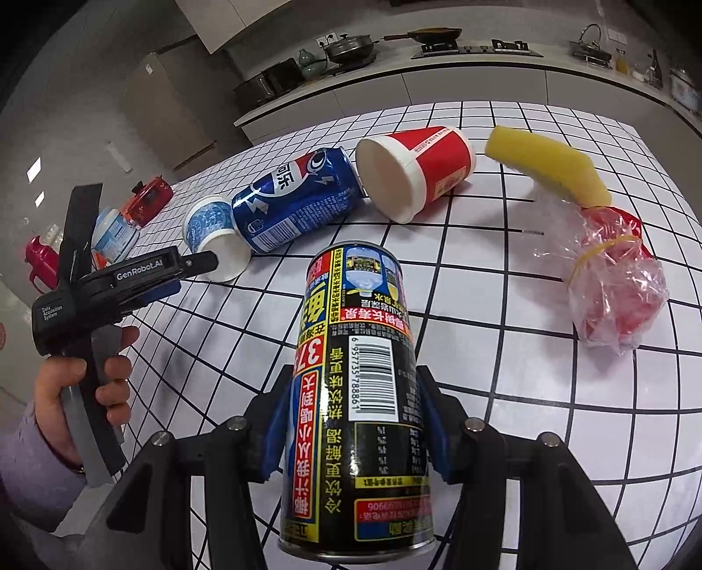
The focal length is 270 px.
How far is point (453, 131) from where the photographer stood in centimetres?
17.2

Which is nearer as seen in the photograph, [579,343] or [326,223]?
[579,343]

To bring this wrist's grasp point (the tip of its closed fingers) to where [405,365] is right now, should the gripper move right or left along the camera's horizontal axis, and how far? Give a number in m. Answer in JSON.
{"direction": "right", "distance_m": 0.018}

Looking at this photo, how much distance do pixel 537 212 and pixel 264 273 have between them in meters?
0.238

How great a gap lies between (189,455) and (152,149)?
3038 millimetres

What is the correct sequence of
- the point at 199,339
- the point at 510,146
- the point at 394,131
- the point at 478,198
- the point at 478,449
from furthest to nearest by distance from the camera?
1. the point at 394,131
2. the point at 199,339
3. the point at 478,198
4. the point at 510,146
5. the point at 478,449

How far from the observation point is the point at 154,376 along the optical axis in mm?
225

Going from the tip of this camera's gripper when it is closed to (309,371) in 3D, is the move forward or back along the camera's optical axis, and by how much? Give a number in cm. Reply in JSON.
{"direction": "back", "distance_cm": 3.5}

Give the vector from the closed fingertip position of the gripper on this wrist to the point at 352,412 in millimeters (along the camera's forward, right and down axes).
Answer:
(-50, -1, -2)

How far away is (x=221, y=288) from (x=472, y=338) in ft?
0.762

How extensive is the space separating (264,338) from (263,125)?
6.713ft

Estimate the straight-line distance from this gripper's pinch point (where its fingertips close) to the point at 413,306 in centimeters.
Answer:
5.9

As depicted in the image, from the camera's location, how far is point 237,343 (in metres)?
0.202

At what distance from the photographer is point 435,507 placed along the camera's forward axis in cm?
9.7

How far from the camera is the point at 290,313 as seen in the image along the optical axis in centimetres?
19.6

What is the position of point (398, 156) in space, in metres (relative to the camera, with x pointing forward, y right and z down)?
(0.156, 0.029, -0.096)

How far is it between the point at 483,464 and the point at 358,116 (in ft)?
1.663

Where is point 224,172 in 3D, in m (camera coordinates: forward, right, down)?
(0.509, -0.290, -0.294)

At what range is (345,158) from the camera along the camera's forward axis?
0.193 m

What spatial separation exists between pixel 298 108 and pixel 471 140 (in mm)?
1689

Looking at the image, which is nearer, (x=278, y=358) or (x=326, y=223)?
(x=278, y=358)

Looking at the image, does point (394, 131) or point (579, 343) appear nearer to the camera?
point (579, 343)

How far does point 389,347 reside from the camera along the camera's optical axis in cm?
9.6

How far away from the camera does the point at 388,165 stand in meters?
0.167

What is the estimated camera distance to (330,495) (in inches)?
2.50

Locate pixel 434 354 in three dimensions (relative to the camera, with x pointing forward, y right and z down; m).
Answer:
(0.141, 0.044, 0.028)

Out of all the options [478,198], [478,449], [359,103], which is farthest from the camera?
[359,103]
